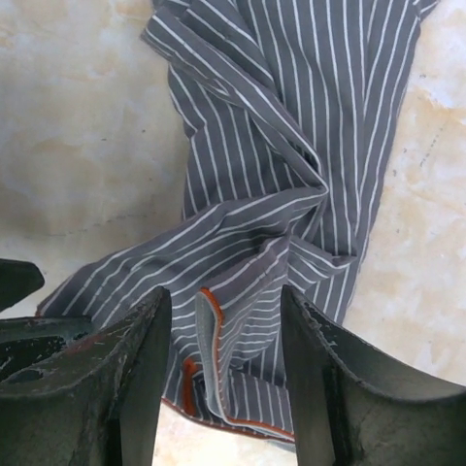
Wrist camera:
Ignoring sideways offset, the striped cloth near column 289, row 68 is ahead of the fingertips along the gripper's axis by 0.088 m.
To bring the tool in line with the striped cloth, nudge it right.
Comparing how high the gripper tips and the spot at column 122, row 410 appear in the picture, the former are higher.
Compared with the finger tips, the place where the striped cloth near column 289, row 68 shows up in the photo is higher.
